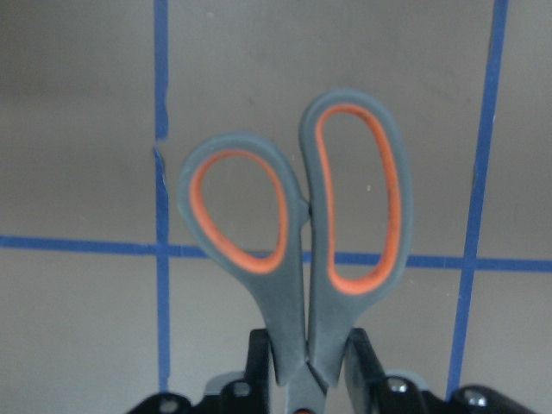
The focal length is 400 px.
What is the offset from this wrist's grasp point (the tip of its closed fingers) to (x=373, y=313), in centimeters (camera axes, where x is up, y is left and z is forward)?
(-2.6, -6.4, 15.8)

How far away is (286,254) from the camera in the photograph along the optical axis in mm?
141

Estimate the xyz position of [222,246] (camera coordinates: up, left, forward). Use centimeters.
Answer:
(-1.4, 2.0, 14.6)

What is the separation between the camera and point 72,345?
13.02 inches

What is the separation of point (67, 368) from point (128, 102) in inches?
8.91

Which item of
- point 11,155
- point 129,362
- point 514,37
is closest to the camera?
point 514,37

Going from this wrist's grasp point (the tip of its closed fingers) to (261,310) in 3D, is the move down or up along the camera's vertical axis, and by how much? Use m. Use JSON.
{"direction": "up", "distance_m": 0.021}

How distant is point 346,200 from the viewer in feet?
0.998

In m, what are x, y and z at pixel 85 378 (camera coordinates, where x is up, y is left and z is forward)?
(-0.143, 0.161, 0.336)

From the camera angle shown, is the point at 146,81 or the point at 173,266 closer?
the point at 146,81

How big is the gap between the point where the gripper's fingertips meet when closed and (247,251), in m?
0.159

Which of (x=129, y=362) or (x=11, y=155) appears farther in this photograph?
(x=129, y=362)

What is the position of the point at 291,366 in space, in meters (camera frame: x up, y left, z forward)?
(-0.058, -0.005, 0.147)

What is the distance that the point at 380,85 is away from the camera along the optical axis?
289mm

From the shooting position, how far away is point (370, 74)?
0.946 ft

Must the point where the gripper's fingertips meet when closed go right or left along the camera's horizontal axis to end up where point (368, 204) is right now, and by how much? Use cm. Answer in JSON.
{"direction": "right", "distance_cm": 5.7}

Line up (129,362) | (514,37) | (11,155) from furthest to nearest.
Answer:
(129,362) → (11,155) → (514,37)

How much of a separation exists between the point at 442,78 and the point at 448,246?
0.409 ft

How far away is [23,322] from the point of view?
328 mm

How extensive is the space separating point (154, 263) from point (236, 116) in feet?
0.433

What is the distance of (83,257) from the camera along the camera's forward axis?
1.042ft

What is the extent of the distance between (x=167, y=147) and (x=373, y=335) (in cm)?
21.9

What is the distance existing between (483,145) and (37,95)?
0.333 metres

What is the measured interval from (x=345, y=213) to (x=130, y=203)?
165 millimetres

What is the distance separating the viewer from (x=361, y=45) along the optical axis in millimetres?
285

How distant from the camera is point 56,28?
28.8cm

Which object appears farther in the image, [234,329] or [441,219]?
[234,329]
